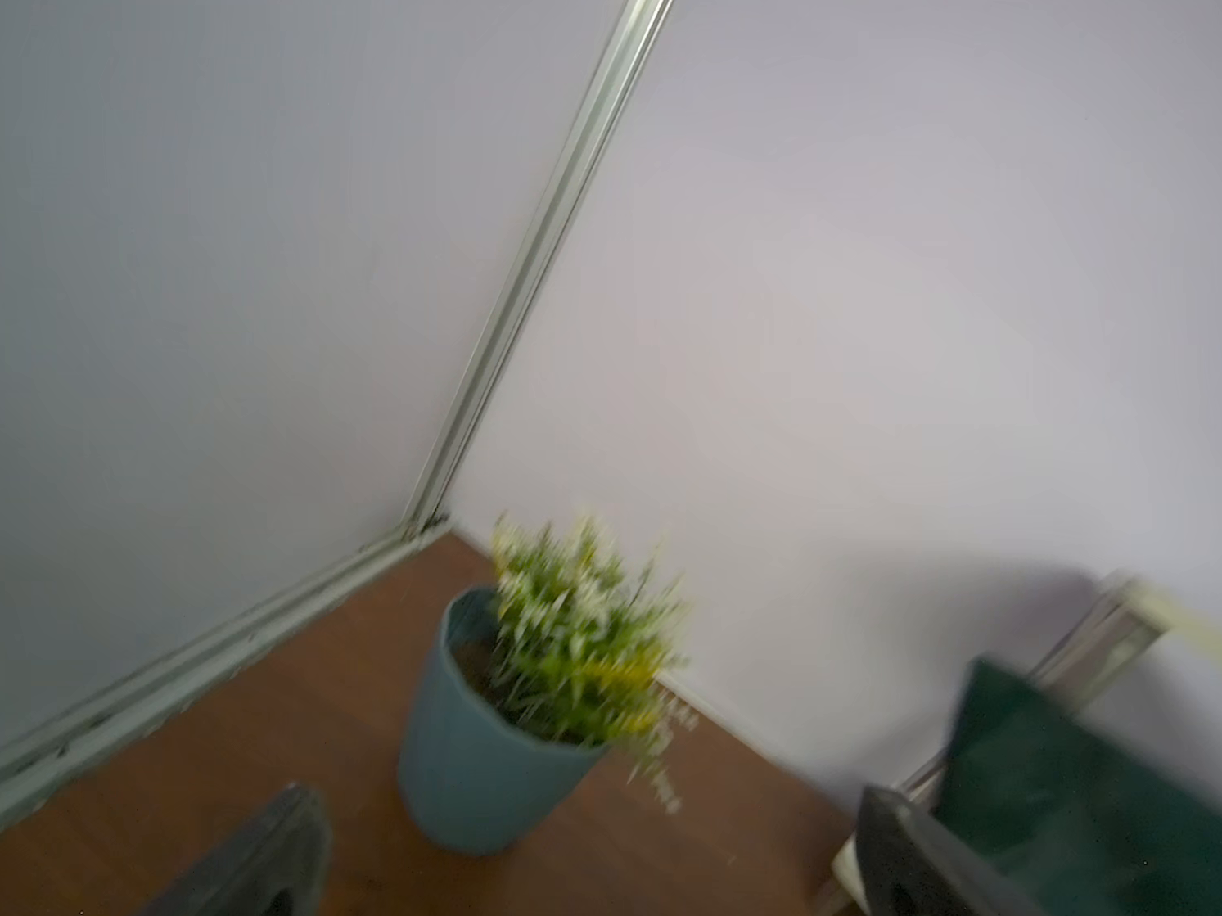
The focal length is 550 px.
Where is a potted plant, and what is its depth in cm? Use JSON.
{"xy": [540, 691], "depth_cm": 30.9}
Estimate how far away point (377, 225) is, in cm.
35.1
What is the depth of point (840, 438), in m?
0.544
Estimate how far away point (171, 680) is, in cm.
36.3
